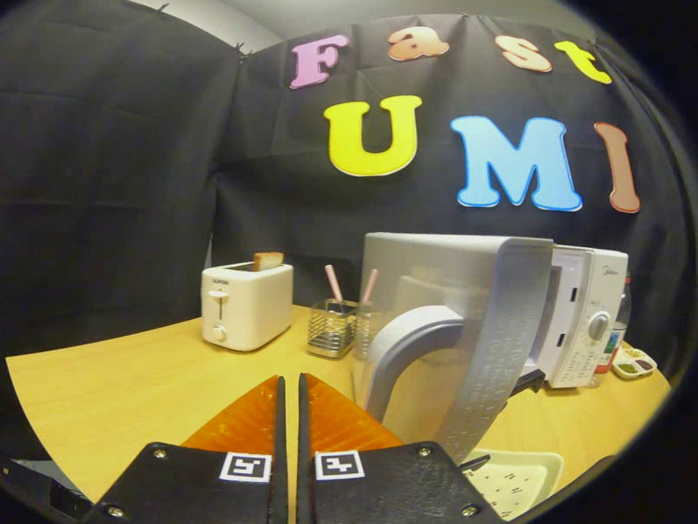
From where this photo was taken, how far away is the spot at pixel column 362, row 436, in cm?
8.5 centimetres.
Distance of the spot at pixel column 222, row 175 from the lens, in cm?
95.2 centimetres.
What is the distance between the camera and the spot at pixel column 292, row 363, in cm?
45.8 centimetres.
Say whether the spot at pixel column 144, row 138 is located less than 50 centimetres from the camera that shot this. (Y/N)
N.
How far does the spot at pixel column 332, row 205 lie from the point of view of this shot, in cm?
82.8 centimetres.
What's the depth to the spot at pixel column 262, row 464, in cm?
5.9 centimetres.
